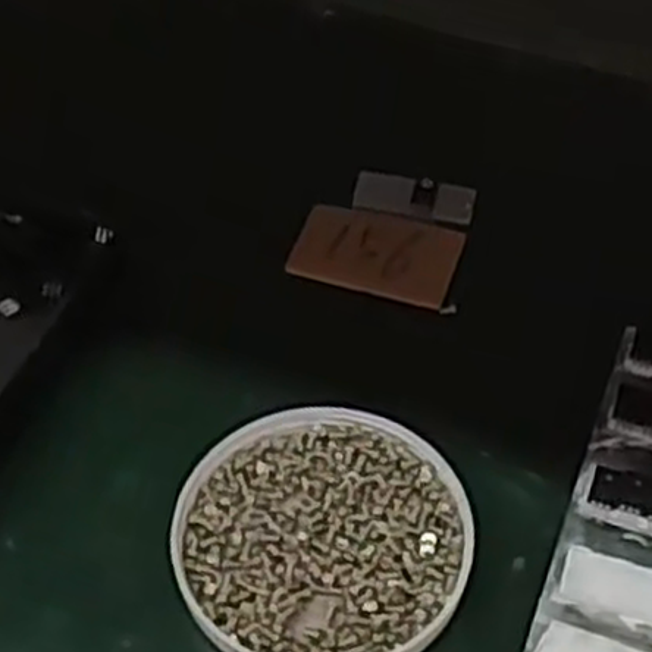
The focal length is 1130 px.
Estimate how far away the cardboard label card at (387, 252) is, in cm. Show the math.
Opposite edges: (297, 237), (454, 274)
Physical size ≈ 6.7 cm
Size in pixels = √((454 - 297)² + (274 - 237)²) = 161 px
Depth = focal length · physical size / size in pixels = 1130 · 6.7 / 161 = 47.0 cm
